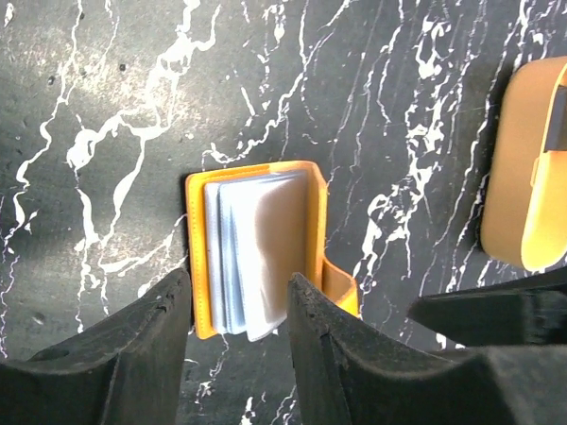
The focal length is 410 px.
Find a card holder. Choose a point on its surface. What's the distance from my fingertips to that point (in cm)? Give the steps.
Where the fingertips would meet: pixel (236, 279), depth ~ 14.9 cm
Card holder: pixel (218, 318), depth ~ 25.6 cm
Forward = object depth - fingertip depth = 25.6 - 14.9 = 10.7 cm
Right of the fingertips ~ -1.3 cm
Down from the fingertips ~ 3.8 cm
Total distance = sqrt(forward**2 + right**2 + down**2) = sqrt(10.7**2 + (-1.3)**2 + 3.8**2) = 11.4 cm
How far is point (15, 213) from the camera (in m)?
0.19
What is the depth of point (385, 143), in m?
0.30
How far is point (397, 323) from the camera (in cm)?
36.6
